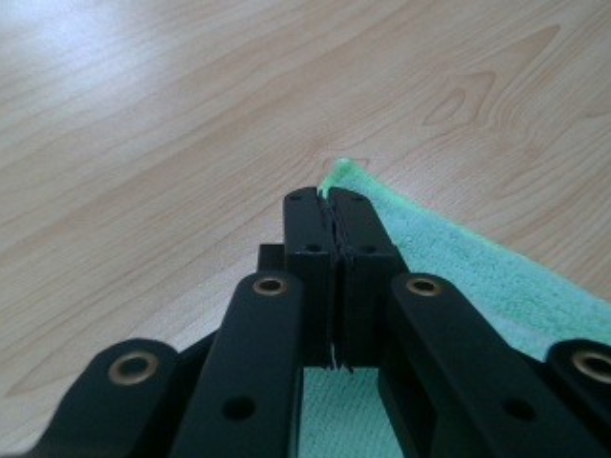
Looking at this photo, what's the depth of point (516, 306)?
About 15 cm from the camera.
Tell me which of the cloth at (505, 287) and point (365, 18) is more distant from the lens.
Point (365, 18).
How much distance separates the camera from point (63, 233)?
Depth: 15 cm.
Checking: how far is point (23, 90) from my camera right now?
Looks like 18 cm.
farther from camera: point (419, 323) than point (350, 42)? Reply YES or NO.
NO
From where this photo was taken, how far away is point (266, 60)?
About 21 cm.
How far is point (365, 18) from the cloth at (505, 287)?
Somewhere around 17 cm.
